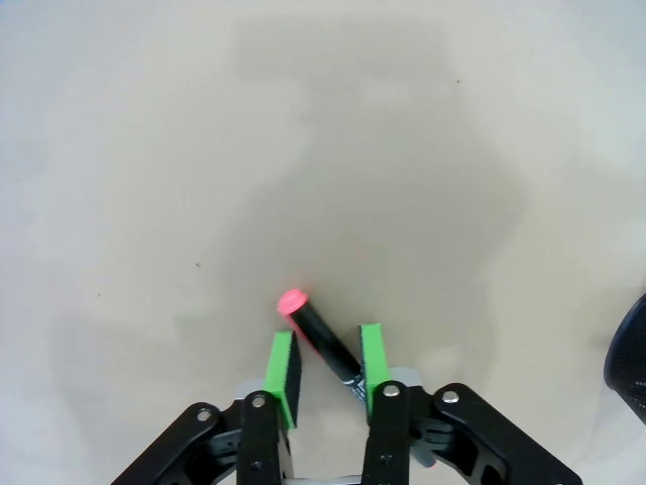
From the camera, how far is the spot at (x=150, y=56)? I need it in millimetres.

120

The spot at (x=214, y=142) — depth? I need it in millimetres.

132

camera to the spot at (x=570, y=226) distance pls
I need it in millimetres.

142

